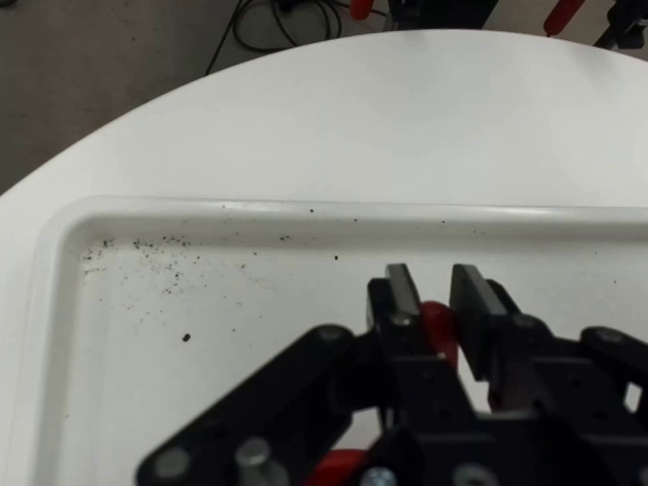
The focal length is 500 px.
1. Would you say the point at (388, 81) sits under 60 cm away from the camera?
yes
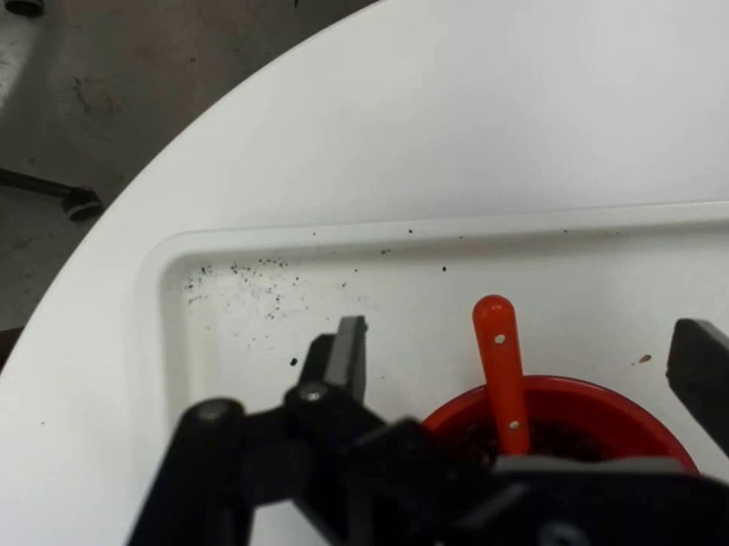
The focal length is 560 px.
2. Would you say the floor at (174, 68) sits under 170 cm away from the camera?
yes
